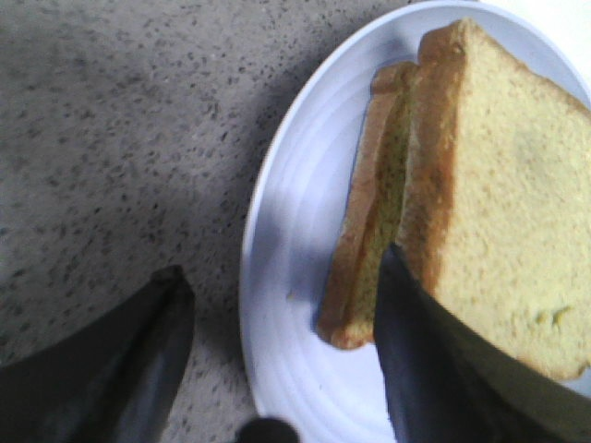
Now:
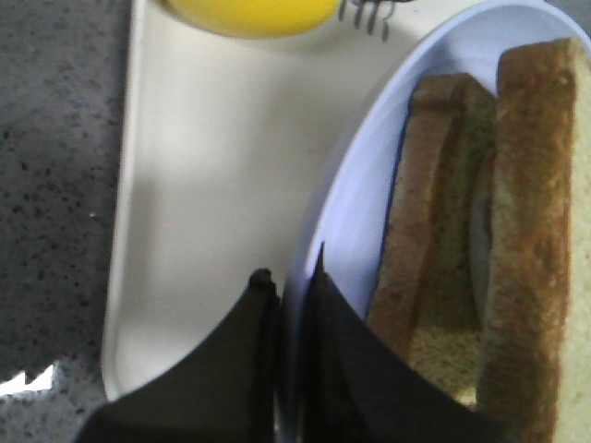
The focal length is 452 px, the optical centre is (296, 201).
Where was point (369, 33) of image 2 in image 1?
out of view
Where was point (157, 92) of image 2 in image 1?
out of view
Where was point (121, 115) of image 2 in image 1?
out of view
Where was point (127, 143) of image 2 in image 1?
out of view
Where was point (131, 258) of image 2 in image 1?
out of view
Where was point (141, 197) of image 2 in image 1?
out of view
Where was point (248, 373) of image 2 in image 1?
on the gripper
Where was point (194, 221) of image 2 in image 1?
out of view
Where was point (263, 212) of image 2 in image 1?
out of view
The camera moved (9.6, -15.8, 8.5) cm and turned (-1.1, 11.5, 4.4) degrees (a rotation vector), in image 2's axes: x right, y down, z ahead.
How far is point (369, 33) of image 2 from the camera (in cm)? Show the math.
In image 1: out of view, so can't triangulate
Estimated depth ≈ 25.3 cm
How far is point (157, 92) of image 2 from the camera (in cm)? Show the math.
In image 1: out of view, so can't triangulate
Estimated depth ≈ 17.5 cm
